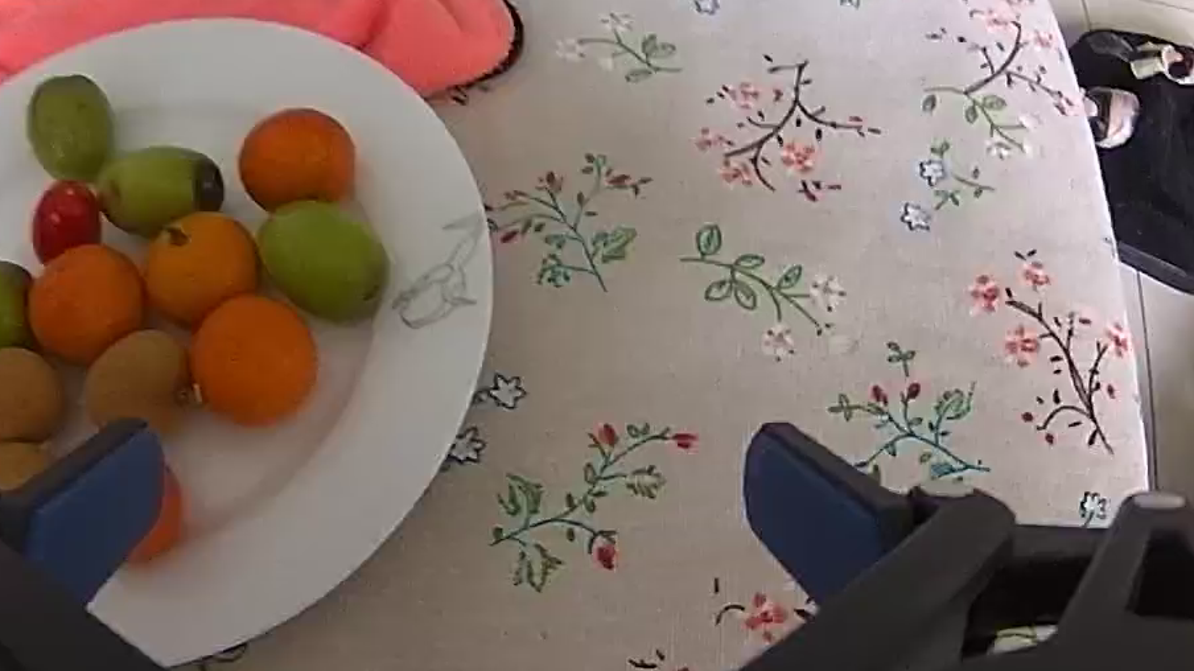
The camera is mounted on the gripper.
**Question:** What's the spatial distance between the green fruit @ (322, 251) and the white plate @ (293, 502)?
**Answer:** 2.4 inches

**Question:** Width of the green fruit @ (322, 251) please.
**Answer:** 1.4 inches

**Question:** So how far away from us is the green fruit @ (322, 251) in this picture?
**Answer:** 9.5 inches

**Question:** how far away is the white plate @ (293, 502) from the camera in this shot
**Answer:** 8.8 inches

